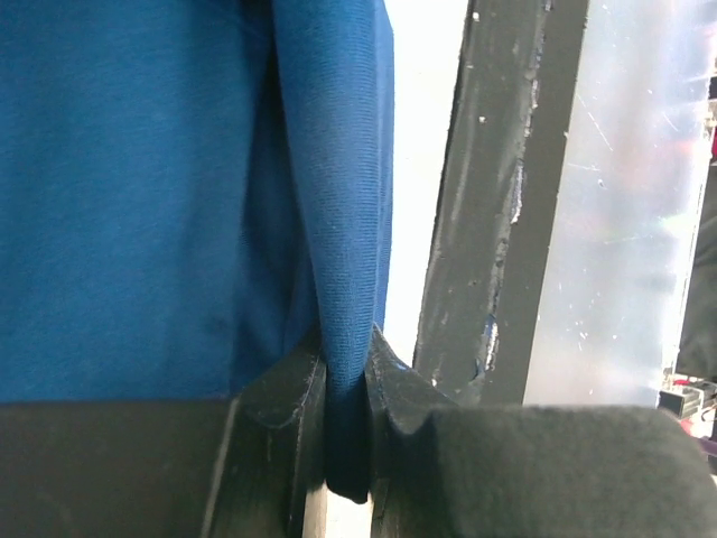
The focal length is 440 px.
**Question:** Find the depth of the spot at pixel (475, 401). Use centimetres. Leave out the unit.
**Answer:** 26.2

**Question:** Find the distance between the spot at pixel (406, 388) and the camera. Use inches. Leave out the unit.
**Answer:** 3.4

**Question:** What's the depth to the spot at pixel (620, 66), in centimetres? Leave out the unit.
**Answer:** 35.5

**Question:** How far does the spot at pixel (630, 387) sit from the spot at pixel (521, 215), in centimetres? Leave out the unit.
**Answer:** 32.5

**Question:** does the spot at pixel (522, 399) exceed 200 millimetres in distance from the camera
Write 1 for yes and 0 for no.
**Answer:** 1

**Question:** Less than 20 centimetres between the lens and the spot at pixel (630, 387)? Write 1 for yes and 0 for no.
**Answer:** 0

